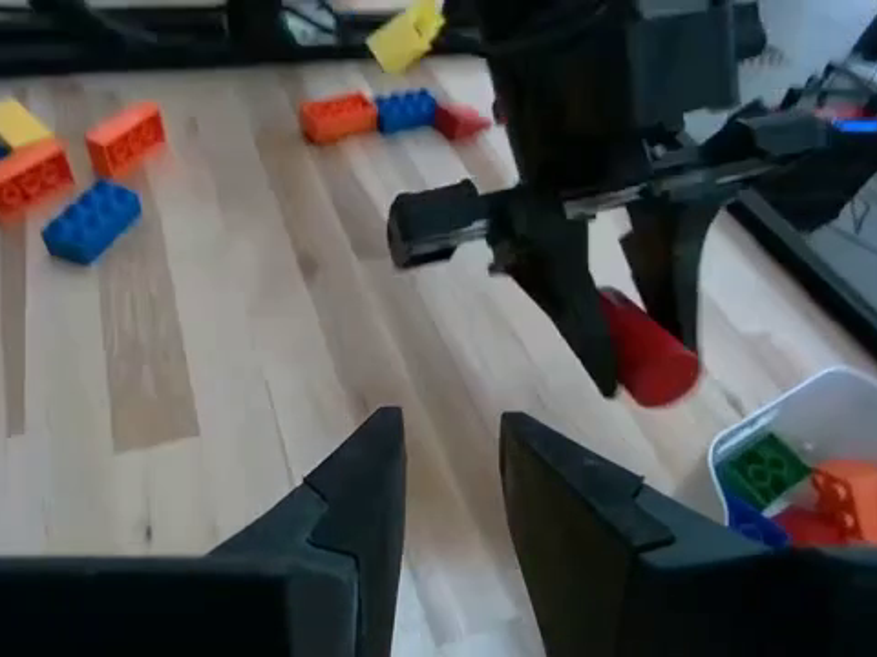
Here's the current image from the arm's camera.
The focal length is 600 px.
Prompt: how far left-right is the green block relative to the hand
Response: 20.0 cm right to line up with the green block.

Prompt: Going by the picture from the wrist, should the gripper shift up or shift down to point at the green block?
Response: It has to go down to point at the green block.

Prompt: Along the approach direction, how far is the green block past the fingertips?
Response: About 19.8 cm along the axis.

